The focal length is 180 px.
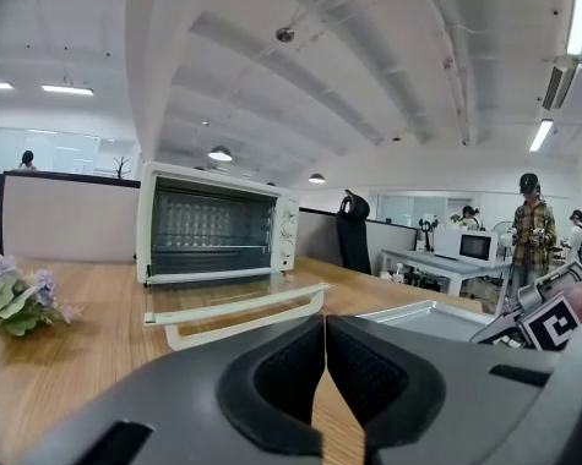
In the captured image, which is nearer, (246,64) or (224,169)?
(246,64)

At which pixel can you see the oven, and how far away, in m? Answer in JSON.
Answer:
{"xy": [217, 220], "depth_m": 0.585}

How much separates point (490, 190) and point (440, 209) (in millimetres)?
1491

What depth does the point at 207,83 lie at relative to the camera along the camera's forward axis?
309.1 centimetres

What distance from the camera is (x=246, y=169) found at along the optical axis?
22.222 ft

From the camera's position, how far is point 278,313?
318mm

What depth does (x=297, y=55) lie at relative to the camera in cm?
234.6

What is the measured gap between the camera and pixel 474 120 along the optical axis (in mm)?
2209

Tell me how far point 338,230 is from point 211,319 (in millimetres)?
725

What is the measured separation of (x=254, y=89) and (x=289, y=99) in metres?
0.798

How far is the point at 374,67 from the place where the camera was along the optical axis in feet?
7.031

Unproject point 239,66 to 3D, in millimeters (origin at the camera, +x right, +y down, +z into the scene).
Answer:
(-1051, -2981, 2669)

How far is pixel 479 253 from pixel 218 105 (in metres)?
5.140

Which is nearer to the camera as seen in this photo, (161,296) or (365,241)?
(161,296)

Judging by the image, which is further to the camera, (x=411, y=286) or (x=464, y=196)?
(x=464, y=196)

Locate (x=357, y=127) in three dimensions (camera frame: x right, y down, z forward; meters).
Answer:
(1.635, -2.726, 4.145)

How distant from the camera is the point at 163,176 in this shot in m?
0.347

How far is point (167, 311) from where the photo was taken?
294 mm
